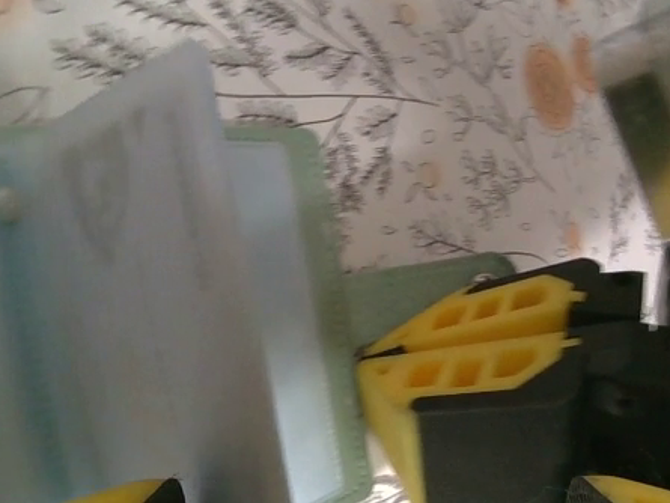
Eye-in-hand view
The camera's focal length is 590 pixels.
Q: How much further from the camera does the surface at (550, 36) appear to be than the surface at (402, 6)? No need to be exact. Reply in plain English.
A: The front-to-back separation from the surface at (402, 6) back to the surface at (550, 36) is 61 millimetres.
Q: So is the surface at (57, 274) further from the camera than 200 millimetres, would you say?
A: Nope.
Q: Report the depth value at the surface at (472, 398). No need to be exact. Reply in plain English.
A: The surface at (472, 398) has a depth from the camera of 125 millimetres.
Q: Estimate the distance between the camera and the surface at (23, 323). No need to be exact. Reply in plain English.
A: The surface at (23, 323) is at a depth of 119 millimetres.
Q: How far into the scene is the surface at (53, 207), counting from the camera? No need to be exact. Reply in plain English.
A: From the lens, the surface at (53, 207) is about 118 millimetres away.
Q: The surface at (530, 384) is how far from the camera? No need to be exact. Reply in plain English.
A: From where the picture was taken, the surface at (530, 384) is about 119 millimetres away.
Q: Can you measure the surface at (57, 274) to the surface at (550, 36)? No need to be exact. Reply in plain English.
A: As the crow flies, the surface at (57, 274) to the surface at (550, 36) is 233 millimetres.
